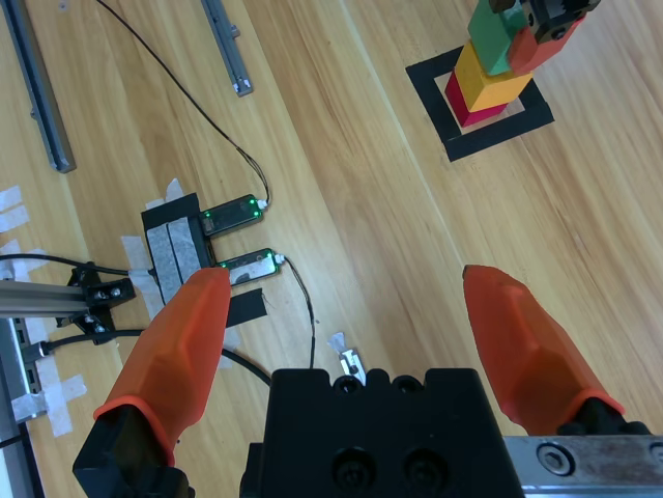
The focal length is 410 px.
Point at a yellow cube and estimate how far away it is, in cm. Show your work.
Location: (484, 92)
Opposite edges: (455, 68), (514, 99)
Size in the image = sqrt((514 - 455)^2 + (99 - 68)^2) = 67 px
True size: about 5.3 cm
Distance from the camera = focal length * true size / size in the image = 410 * 5.3 / 67 = 32.4 cm
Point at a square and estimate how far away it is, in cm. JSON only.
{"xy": [461, 145], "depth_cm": 36.9}
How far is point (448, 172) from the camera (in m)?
0.367
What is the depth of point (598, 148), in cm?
35.9
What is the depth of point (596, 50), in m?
0.372
